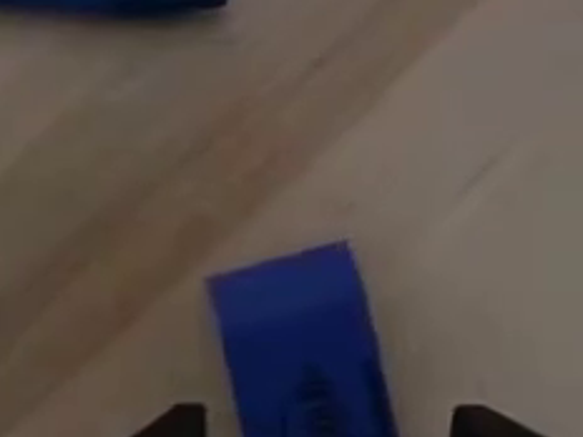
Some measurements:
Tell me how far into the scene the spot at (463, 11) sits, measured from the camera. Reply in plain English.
The scene depth at the spot at (463, 11) is 118 millimetres.
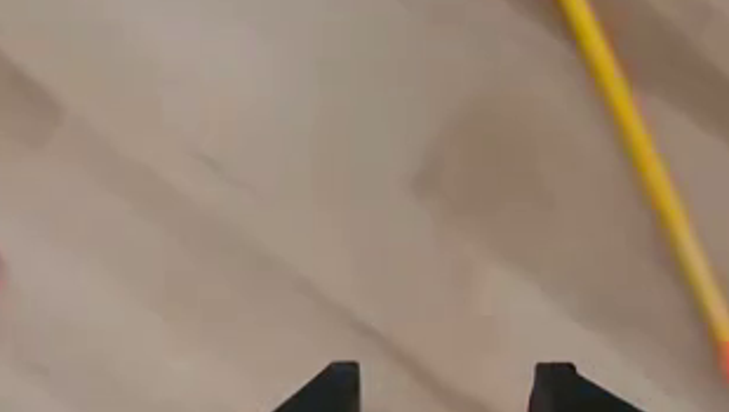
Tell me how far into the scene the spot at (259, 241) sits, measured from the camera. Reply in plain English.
The scene depth at the spot at (259, 241) is 262 millimetres.
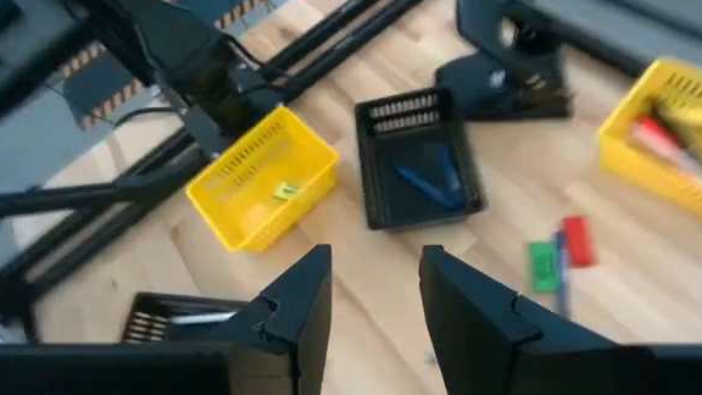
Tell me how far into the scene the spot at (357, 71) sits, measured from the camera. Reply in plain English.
The scene depth at the spot at (357, 71) is 546 millimetres.
